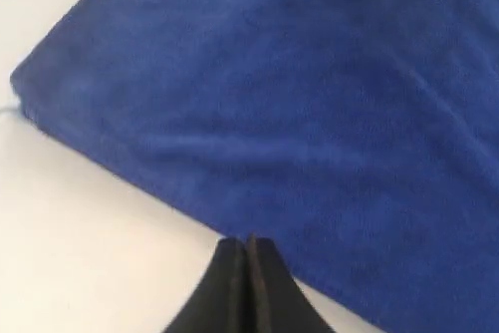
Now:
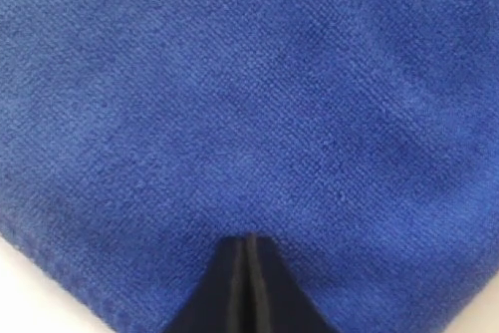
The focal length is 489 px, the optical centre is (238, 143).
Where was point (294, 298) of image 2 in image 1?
on the gripper
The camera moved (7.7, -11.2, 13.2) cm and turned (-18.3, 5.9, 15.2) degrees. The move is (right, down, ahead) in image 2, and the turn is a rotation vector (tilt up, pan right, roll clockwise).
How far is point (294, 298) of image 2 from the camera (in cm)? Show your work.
Match in image 1: it moves with the camera, so can't triangulate
Depth by eye ≈ 8.7 cm
